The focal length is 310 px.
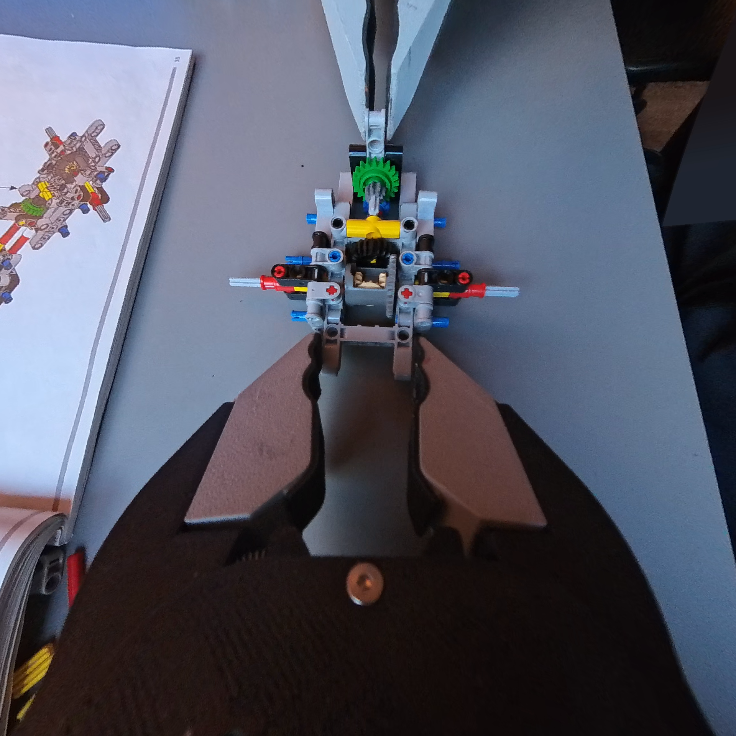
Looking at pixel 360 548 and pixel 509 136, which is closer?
pixel 360 548

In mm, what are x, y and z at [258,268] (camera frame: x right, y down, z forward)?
(-57, -52, 162)

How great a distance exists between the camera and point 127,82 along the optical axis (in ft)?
0.594

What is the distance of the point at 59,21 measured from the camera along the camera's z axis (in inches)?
7.58

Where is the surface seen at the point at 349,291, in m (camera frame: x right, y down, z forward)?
(-0.008, -0.034, 0.138)

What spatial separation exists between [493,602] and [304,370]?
0.080 m

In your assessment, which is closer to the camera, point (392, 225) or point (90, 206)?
point (392, 225)

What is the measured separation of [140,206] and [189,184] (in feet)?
0.092

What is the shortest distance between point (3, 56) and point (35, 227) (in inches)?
4.88

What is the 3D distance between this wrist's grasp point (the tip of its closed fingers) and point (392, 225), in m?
0.052

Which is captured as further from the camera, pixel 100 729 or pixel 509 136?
pixel 509 136

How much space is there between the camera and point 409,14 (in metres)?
0.128

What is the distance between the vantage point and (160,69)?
0.184 meters

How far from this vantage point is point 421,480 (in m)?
0.071

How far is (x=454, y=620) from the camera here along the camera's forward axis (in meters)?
0.046

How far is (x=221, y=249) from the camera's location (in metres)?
0.164

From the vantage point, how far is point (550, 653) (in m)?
0.043

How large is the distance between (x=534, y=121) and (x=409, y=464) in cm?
22.2

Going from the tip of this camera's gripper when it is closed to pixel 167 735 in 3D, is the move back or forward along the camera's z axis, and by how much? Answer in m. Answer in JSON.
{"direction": "back", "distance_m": 0.116}

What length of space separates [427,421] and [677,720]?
6.0 centimetres

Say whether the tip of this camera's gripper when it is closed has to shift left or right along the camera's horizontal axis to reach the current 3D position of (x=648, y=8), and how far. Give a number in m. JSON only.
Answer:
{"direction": "right", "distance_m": 0.218}

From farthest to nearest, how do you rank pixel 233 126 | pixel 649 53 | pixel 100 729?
pixel 649 53, pixel 233 126, pixel 100 729

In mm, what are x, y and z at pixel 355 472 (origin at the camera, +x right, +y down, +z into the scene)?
(-6, 48, 142)

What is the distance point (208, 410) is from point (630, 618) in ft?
0.505

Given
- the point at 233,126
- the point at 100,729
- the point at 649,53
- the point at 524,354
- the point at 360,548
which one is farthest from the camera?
the point at 649,53

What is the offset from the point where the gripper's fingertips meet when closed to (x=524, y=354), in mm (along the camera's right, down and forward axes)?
(79, 8, 3)

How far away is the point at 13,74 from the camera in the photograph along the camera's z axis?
18.0cm
